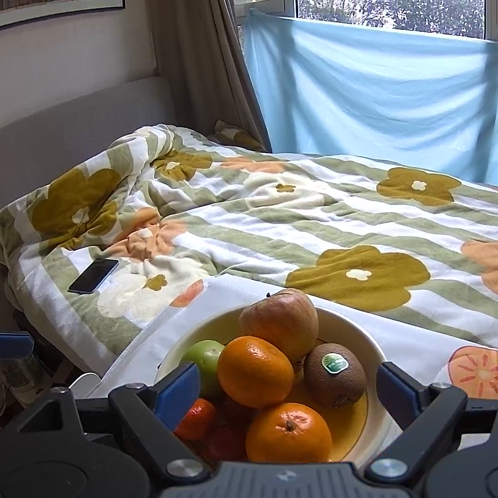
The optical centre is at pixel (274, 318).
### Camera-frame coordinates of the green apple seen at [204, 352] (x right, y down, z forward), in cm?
[-6.5, 5.5, 27.2]

